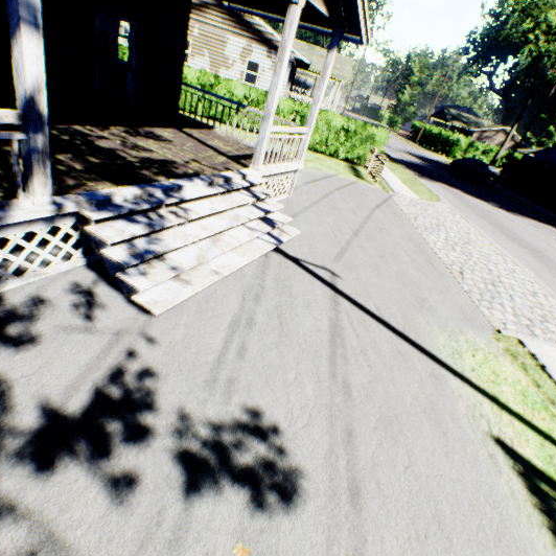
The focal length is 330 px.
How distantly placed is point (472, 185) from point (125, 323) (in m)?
30.2

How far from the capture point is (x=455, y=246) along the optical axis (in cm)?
1096

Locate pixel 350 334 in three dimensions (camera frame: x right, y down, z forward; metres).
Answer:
(1.16, 0.90, 5.34)

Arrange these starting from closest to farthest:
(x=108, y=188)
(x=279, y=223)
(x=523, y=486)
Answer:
1. (x=523, y=486)
2. (x=108, y=188)
3. (x=279, y=223)

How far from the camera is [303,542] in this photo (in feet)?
9.07

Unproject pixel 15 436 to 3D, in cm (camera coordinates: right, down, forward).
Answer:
(-220, 132, 282)

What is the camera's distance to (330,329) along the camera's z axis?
5.30m

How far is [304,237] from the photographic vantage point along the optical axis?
26.8 ft

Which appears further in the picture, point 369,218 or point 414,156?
point 414,156

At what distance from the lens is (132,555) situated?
2404 millimetres

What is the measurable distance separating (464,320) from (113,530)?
264 inches

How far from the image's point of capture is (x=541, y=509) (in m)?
3.65

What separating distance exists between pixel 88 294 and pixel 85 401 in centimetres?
171

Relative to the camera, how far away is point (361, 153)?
18753 millimetres

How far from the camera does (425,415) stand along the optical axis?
14.2 ft

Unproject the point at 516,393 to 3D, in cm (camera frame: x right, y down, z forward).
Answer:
(373, 179, 526)

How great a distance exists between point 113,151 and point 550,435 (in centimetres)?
863

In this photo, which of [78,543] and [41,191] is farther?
[41,191]

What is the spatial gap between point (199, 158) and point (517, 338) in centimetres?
779

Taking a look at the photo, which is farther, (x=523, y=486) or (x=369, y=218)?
(x=369, y=218)

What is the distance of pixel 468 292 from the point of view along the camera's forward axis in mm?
8129

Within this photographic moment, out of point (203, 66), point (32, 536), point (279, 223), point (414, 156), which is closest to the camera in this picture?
point (32, 536)

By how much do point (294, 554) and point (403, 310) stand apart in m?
4.70
